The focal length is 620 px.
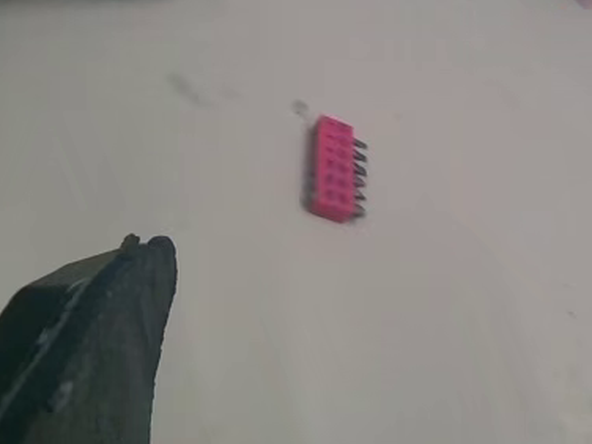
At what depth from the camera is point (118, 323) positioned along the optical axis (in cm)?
7.8

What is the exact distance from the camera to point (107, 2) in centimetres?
25.4

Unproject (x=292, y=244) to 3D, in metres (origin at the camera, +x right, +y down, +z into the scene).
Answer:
(-0.001, 0.008, 0.226)

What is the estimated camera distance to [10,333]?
6.7cm

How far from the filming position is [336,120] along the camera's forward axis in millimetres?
259

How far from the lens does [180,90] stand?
0.803 ft

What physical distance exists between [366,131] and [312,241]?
0.235 ft

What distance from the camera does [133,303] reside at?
84 mm

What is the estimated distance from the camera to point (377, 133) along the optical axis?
28.1 centimetres

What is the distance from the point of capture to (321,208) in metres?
0.236

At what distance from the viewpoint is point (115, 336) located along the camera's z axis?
7.6 cm

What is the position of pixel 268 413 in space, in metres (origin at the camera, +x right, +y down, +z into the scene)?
(-0.008, 0.055, 0.184)

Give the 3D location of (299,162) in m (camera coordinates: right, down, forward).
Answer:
(0.002, -0.024, 0.250)
